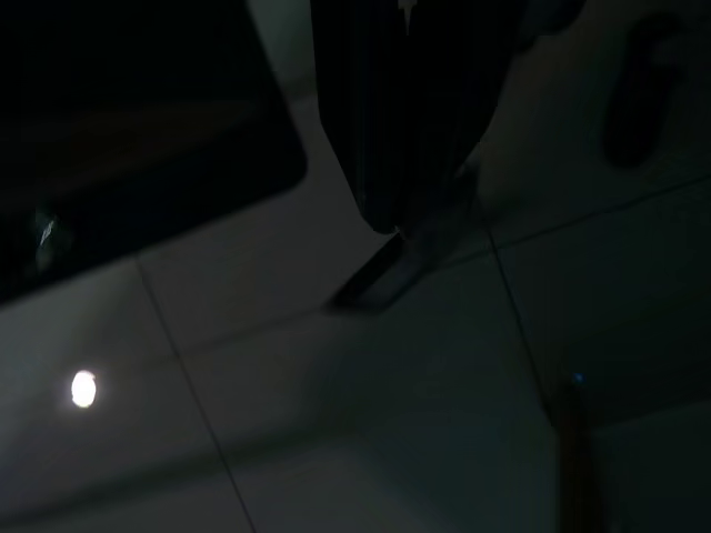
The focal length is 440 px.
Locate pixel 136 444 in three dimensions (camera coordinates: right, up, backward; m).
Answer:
(-0.452, -0.352, -0.883)

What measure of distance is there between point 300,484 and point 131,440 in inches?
14.05

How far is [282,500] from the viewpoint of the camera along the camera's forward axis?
0.877 metres

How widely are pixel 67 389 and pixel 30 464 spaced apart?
0.709ft

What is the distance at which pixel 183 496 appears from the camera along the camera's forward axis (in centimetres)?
90.4

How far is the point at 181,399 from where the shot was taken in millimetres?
852

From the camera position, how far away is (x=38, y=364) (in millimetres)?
876

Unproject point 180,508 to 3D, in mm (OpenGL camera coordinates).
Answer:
(-373, -497, -911)

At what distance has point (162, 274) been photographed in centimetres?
80.2

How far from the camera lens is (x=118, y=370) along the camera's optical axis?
0.854 meters

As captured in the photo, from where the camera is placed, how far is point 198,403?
85.2 cm

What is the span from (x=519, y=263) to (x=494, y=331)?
0.403ft

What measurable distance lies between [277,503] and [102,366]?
443 mm

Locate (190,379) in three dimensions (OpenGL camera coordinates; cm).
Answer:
(-32.3, -20.6, -84.2)

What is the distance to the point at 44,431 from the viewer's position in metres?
0.902

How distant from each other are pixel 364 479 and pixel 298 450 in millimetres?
143

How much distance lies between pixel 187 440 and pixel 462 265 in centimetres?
63.8

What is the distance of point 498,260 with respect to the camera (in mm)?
710
